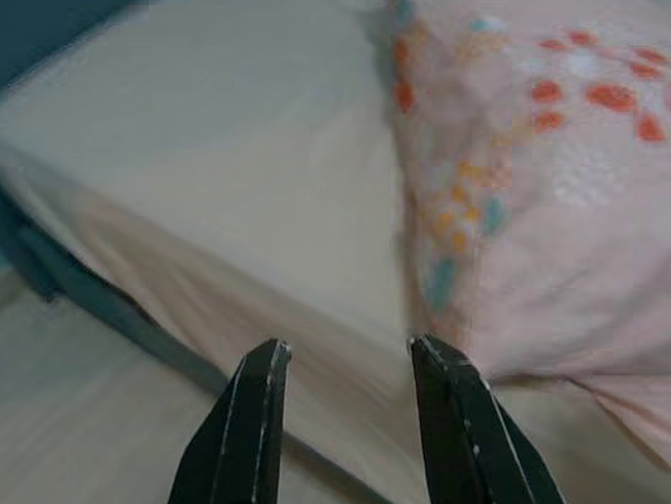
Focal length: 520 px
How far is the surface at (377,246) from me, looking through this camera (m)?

That's 0.522 metres.

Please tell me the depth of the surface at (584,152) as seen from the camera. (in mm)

It's roughly 379 millimetres from the lens.

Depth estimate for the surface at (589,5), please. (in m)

Estimated at 0.526 metres.

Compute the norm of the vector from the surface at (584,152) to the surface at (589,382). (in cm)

approx 18.6 centimetres

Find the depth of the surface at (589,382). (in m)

Maybe 0.425 metres.

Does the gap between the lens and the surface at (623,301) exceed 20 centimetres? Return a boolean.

True

